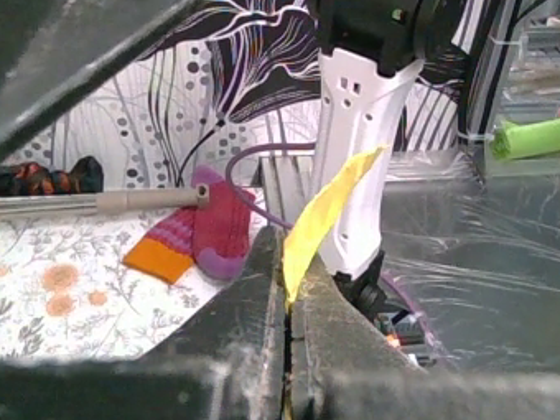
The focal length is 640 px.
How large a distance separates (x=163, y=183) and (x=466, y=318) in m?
0.46

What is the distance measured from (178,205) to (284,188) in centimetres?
14.0

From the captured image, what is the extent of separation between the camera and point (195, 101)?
833 mm

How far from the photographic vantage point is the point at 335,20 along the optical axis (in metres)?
0.41

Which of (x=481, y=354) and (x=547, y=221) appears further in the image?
(x=547, y=221)

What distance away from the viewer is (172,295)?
2.361ft

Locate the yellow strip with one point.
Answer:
(322, 216)

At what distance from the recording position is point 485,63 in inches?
32.48

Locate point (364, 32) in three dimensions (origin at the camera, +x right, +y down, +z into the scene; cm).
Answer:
(5.5, -11.4, 40.7)

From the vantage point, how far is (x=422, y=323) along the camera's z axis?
696 millimetres

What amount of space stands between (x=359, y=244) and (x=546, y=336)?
0.28 meters

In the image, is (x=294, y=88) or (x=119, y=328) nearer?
(x=119, y=328)

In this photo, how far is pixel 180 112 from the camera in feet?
2.76

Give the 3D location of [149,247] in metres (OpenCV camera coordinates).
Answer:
(-0.154, 0.044, 0.765)

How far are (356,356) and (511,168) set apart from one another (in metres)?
0.88

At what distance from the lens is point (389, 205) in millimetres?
829

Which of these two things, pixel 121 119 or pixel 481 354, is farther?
pixel 121 119

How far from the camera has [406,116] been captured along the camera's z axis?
88.2 centimetres
